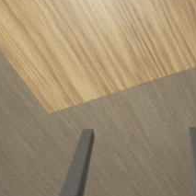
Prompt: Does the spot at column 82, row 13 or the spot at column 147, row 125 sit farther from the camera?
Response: The spot at column 147, row 125

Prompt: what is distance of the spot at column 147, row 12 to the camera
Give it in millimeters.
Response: 338 millimeters

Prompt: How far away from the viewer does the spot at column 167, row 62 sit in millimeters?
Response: 370 millimeters

